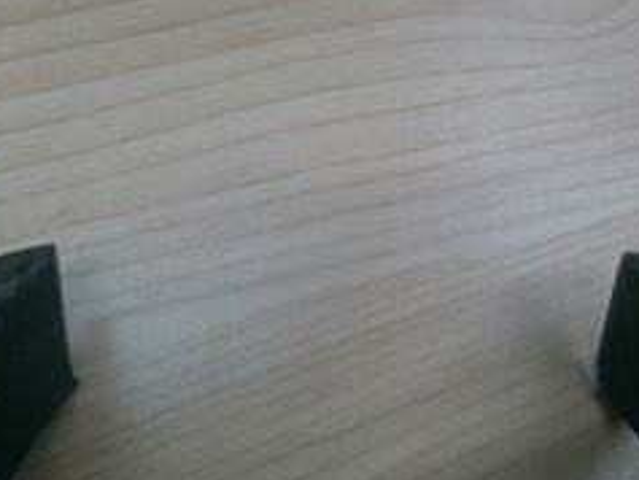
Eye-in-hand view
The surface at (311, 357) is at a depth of 10 centimeters.
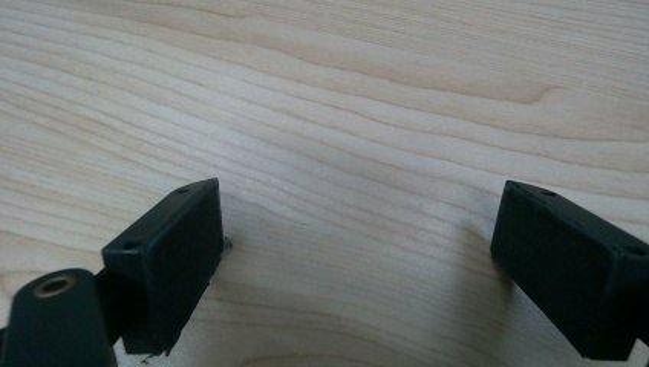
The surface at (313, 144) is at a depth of 12 centimeters.
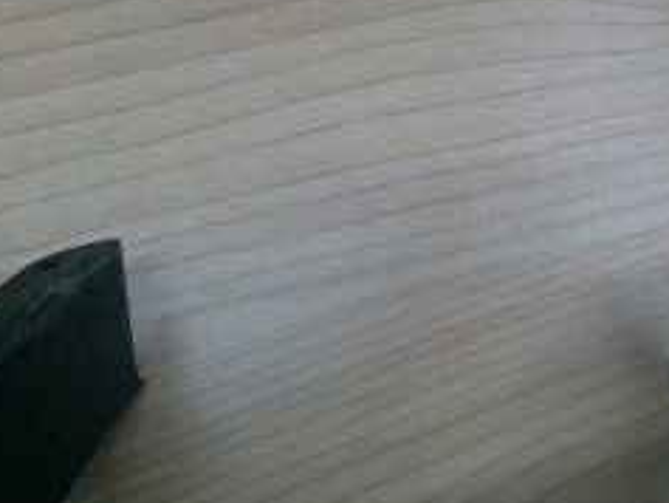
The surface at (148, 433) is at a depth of 9 centimeters.
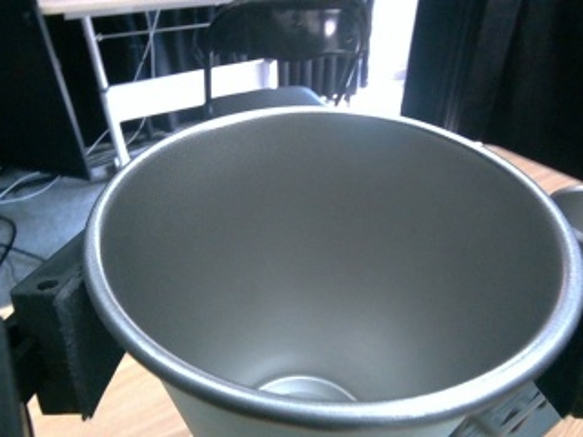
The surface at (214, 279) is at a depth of 12 centimeters.
